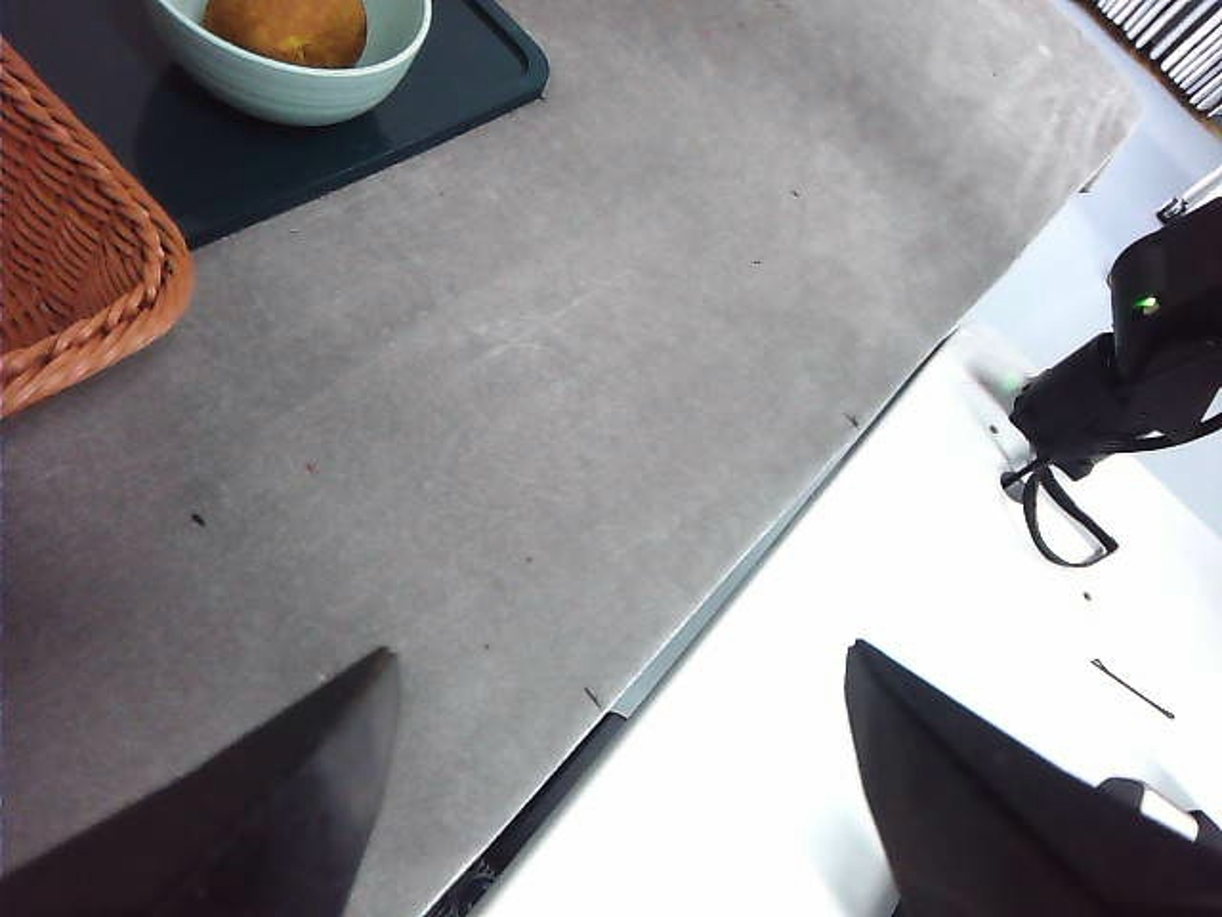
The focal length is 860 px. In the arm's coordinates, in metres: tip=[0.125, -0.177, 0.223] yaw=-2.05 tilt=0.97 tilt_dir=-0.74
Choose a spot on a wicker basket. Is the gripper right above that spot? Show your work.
Wicker basket: at (96, 262)
Spot straight below the gripper: (405, 866)
Gap right in the picture ≈ -0.133 m
Gap up in the picture ≈ 0.171 m
Picture right, in the arm's axes = (cos(yaw), sin(yaw)) = (cos(-2.05), sin(-2.05)) = (-0.461, -0.887)
Picture up, in the arm's axes = (-sin(yaw), cos(yaw)) = (0.887, -0.461)
Move = gap right × picture right + gap up × picture up = -0.133 × (-0.461, -0.887) + 0.171 × (0.887, -0.461) = (0.213, 0.039) m
Goal = tip + move = (0.125, -0.177) + (0.213, 0.039) = (0.338, -0.138) m
Distance to move = √(0.213² + 0.039²) = 0.217 m
Lined up (within 0.02 m)? 0.217 ≥ 0.02, so no
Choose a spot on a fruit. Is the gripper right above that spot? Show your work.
Fruit: at (312, 33)
Spot straight below the gripper: (405, 866)
Gap right in the picture ≈ -0.091 m
Gap up in the picture ≈ 0.313 m
Picture right, in the arm's axes = (cos(yaw), sin(yaw)) = (cos(-2.05), sin(-2.05)) = (-0.461, -0.887)
Picture up, in the arm's axes = (-sin(yaw), cos(yaw)) = (0.887, -0.461)
Move = gap right × picture right + gap up × picture up = -0.091 × (-0.461, -0.887) + 0.313 × (0.887, -0.461) = (0.320, -0.064) m
Goal = tip + move = (0.125, -0.177) + (0.320, -0.064) = (0.445, -0.241) m
Distance to move = √(0.320² + (-0.064)²) = 0.326 m
Lined up (within 0.02 m)? 0.326 ≥ 0.02, so no
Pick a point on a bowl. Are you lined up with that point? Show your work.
Bowl: at (287, 94)
Spot straight below the gripper: (405, 866)
Gap right in the picture ≈ -0.094 m
Gap up in the picture ≈ 0.283 m
Picture right, in the arm's axes = (cos(yaw), sin(yaw)) = (cos(-2.05), sin(-2.05)) = (-0.461, -0.887)
Picture up, in the arm's axes = (-sin(yaw), cos(yaw)) = (0.887, -0.461)
Move = gap right × picture right + gap up × picture up = -0.094 × (-0.461, -0.887) + 0.283 × (0.887, -0.461) = (0.294, -0.047) m
Goal = tip + move = (0.125, -0.177) + (0.294, -0.047) = (0.419, -0.224) m
Distance to move = √(0.294² + (-0.047)²) = 0.298 m
Lined up (within 0.02 m)? 0.298 ≥ 0.02, so no
